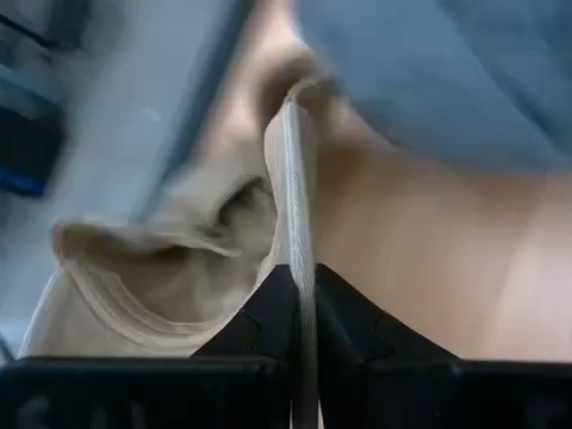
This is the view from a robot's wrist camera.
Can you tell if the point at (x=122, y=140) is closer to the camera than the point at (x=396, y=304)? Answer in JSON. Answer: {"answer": false}
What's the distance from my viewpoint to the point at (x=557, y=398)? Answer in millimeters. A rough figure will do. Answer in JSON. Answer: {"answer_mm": 36}
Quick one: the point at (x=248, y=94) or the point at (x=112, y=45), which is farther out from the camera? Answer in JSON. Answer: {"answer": "point at (x=112, y=45)"}
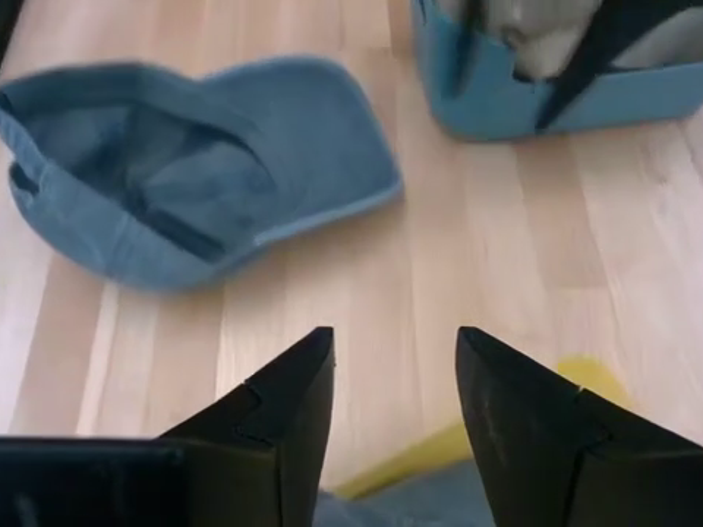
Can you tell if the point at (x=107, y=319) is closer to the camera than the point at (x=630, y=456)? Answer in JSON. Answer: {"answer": false}
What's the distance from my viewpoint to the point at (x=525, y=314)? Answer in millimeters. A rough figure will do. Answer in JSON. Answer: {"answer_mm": 343}
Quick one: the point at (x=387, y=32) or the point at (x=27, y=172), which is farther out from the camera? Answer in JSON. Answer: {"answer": "point at (x=387, y=32)"}
